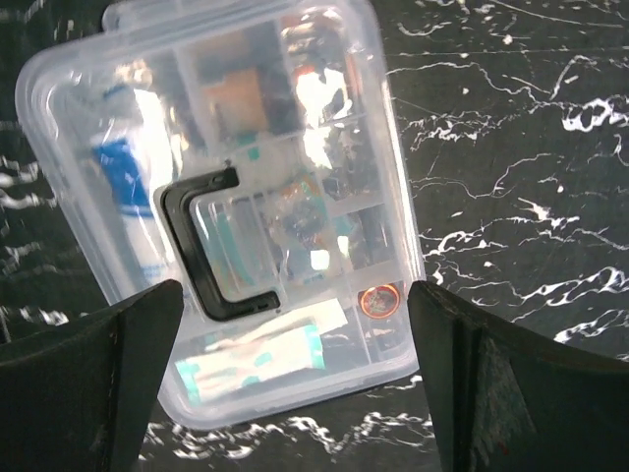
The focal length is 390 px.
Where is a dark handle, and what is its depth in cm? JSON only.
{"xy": [178, 197], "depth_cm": 18.9}
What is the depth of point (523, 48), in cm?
30.5
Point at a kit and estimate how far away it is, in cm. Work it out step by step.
Location: (214, 143)
Opposite edges: (74, 233), (404, 167)
Span in the image = sqrt((404 - 74)**2 + (233 - 167)**2) = 337 px
Physical span ~ 17.4 cm
Distance from the camera = focal length * physical span / span in the image = 390 * 17.4 / 337 = 20.1 cm
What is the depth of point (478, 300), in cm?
36.9
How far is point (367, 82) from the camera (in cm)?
18.5
